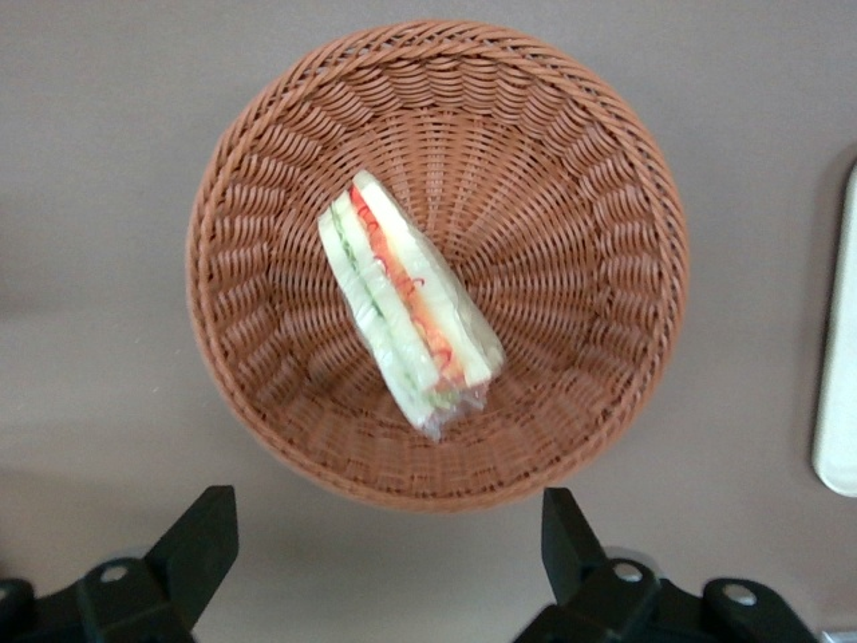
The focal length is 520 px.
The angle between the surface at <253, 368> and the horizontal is 59°.
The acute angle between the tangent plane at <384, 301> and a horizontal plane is 47°.
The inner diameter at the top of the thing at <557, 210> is 273 mm.
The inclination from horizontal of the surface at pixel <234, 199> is 62°.
